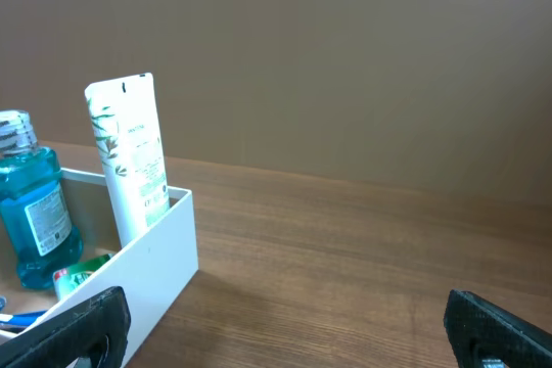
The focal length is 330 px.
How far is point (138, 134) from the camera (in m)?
0.276
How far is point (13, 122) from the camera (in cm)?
28.2
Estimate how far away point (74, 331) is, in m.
0.071
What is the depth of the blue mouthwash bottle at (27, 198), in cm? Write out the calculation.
Real size ≈ 16.5 cm
Endpoints: (1, 111), (52, 279)
Size in the image = sqrt((52 - 1)^2 + (279 - 111)^2) = 176 px
Depth = focal length * real size / size in the image = 330 * 16.5 / 176 = 30.9 cm
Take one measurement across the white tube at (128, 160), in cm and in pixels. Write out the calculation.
Real size ≈ 5.2 cm
Endpoints: (103, 165), (162, 155)
Size in the image = sqrt((162 - 103)^2 + (165 - 155)^2) = 60 px
